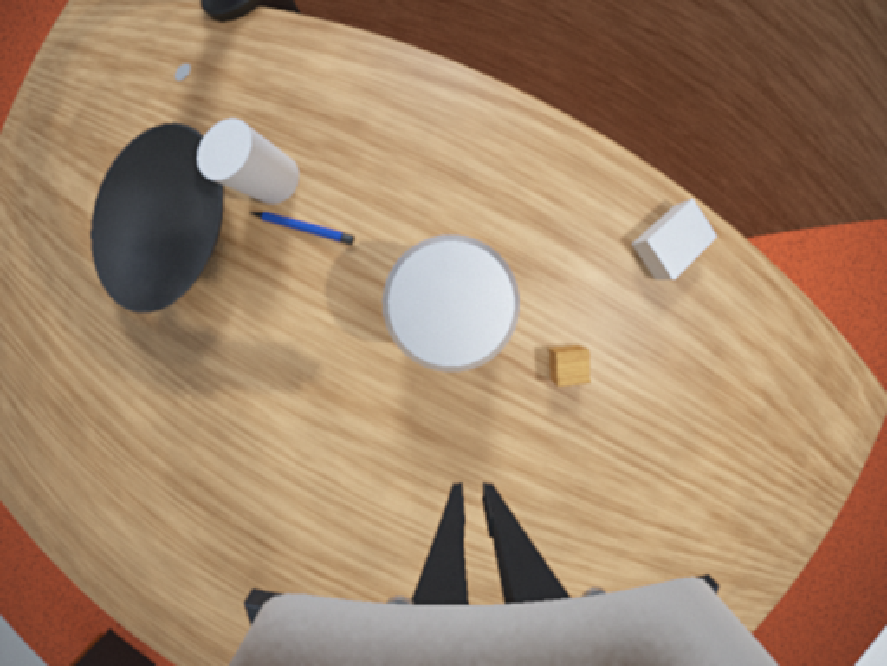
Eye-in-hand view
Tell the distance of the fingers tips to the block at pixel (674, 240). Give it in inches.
10.3 inches.
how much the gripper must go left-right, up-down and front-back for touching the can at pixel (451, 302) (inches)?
0.2 inches to the left, 2.5 inches up and 3.3 inches forward.
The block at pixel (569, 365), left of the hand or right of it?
Right.
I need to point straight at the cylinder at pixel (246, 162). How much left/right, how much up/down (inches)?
5.5 inches to the left and 6.2 inches up.
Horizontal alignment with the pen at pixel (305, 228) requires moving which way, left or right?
Left.
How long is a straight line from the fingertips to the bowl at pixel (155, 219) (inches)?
15.2 inches.
